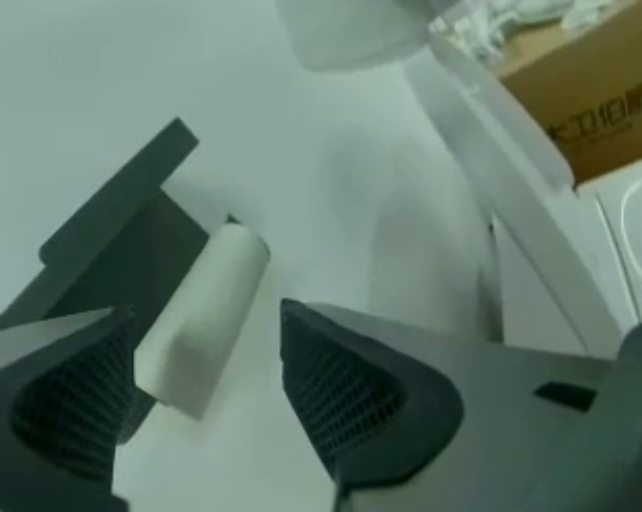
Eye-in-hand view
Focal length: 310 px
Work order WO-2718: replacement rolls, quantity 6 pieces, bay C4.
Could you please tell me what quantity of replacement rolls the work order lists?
6 pieces
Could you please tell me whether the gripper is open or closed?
The gripper is open, with a gap between its two fingers.
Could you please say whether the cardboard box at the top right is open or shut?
Open
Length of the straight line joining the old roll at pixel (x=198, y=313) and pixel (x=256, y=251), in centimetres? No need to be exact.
5 cm
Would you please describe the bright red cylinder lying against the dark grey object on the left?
The cylinder lying against the dark grey object is actually white or off-white, not bright red.
